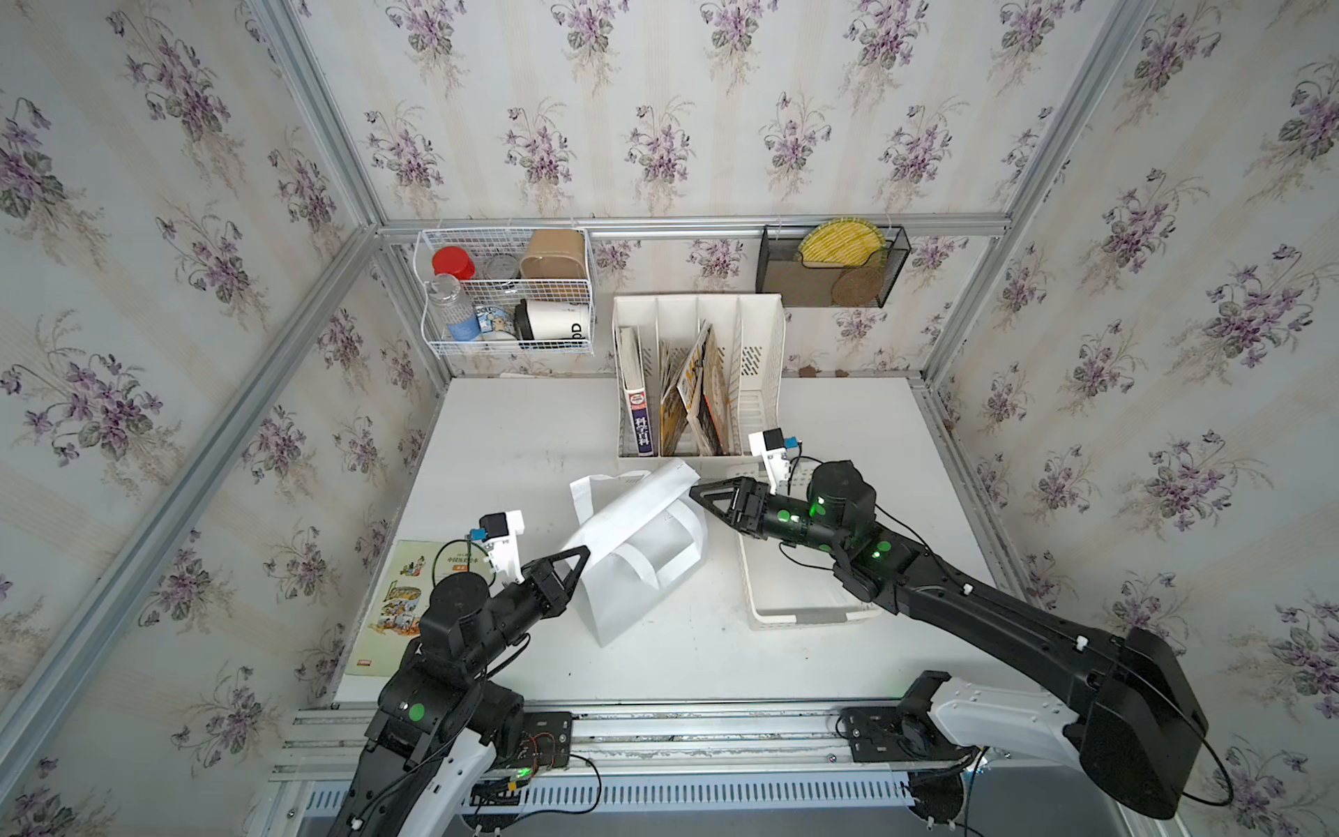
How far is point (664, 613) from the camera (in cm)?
87.5
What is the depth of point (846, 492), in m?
0.565
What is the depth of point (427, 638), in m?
0.503
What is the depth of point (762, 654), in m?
0.830
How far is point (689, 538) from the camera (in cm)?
73.3
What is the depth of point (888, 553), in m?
0.582
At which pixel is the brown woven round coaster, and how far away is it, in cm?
(851, 287), 98.8 cm
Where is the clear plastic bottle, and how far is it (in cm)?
(454, 313), 92.9 cm
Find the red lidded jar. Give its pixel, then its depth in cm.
(455, 260), 93.0 cm
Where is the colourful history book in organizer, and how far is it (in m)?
(714, 419), 0.963 m
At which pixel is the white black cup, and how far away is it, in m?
(537, 320), 0.951 m
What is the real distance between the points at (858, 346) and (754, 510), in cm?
74.8
